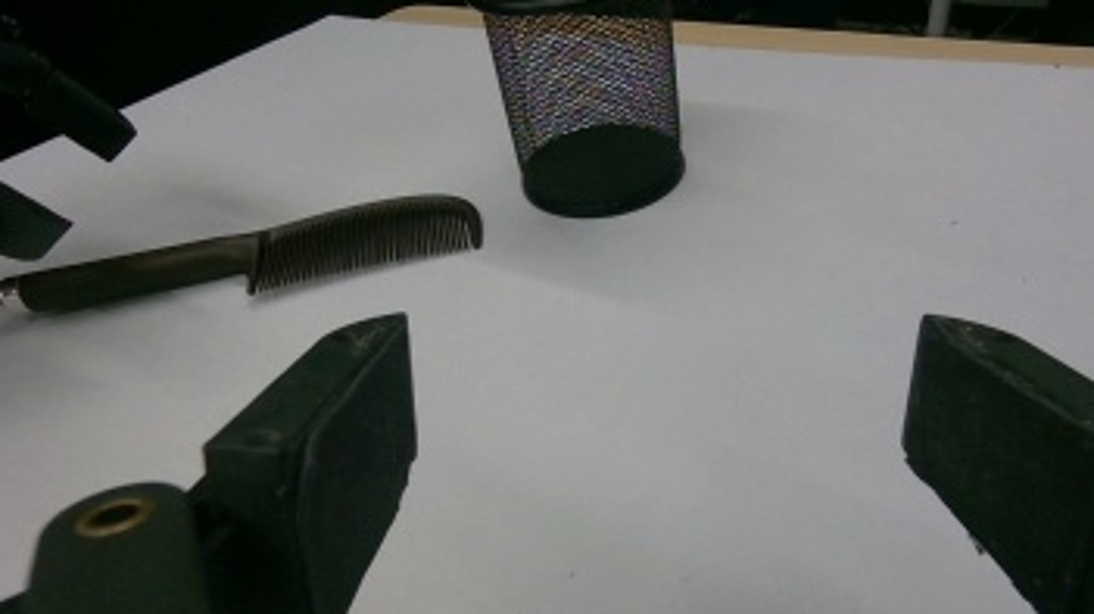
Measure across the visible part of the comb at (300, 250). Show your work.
Physical size: about 21.2 cm
Edges: (23, 308), (478, 214)
Size in pixels = sqrt((478 - 23)^2 + (308 - 214)^2) = 465 px
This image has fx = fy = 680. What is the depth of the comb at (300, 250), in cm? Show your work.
Distance from the camera = focal length * physical size / size in pixels = 680 * 21.2 / 465 = 31.0 cm
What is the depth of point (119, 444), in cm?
24.7
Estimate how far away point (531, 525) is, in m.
0.199
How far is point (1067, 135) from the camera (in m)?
0.316
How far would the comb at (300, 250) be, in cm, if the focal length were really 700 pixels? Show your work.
Distance from the camera = focal length * physical size / size in pixels = 700 * 21.2 / 465 = 31.9 cm
